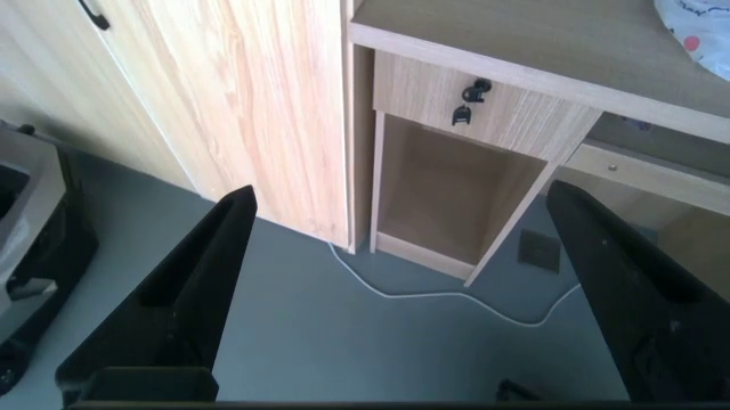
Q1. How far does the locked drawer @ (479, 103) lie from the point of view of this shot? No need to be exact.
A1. It's 483mm away.

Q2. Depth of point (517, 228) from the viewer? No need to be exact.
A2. I'd say 1109mm.

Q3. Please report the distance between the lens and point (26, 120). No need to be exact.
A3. Maybe 979mm.

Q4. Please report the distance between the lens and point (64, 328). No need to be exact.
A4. 941mm.

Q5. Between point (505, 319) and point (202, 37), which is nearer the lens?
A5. Point (202, 37) is closer.

